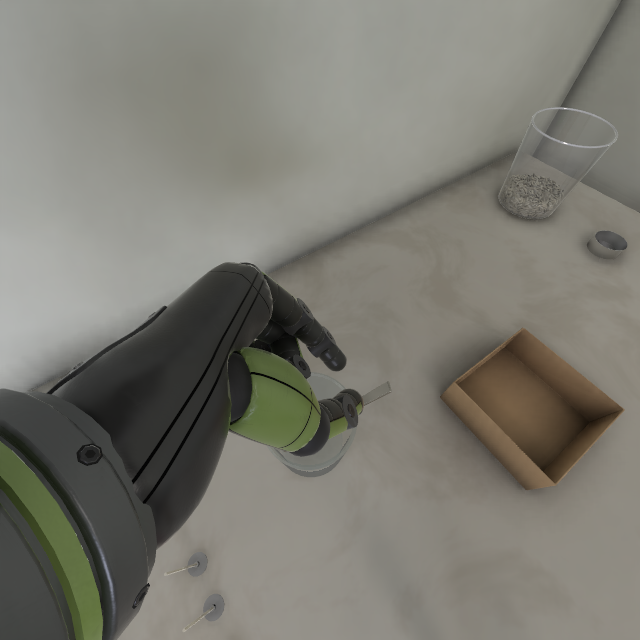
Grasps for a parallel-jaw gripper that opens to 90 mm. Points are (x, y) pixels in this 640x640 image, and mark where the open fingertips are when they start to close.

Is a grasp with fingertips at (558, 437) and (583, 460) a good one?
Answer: Yes

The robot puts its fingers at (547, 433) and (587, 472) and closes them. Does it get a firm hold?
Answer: Yes

